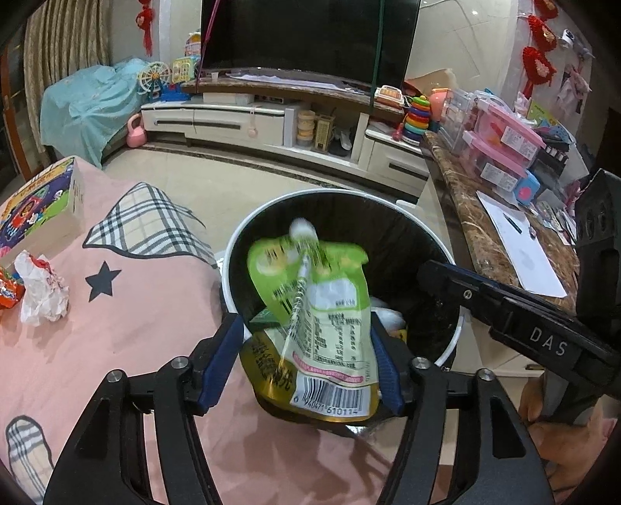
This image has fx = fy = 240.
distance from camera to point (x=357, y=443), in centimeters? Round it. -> 13
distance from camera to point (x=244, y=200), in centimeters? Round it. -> 104
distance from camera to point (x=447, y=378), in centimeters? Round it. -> 7
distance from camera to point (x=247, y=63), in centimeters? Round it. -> 101
